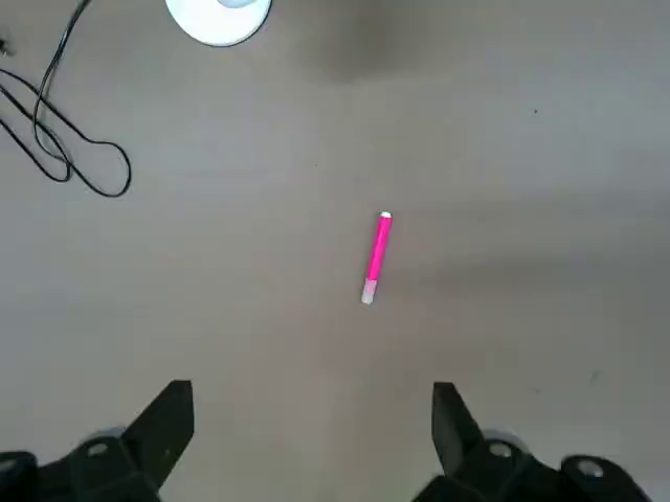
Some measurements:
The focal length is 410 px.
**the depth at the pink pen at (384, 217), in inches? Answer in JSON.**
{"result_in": 21.9}

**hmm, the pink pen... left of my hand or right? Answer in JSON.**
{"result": "right"}

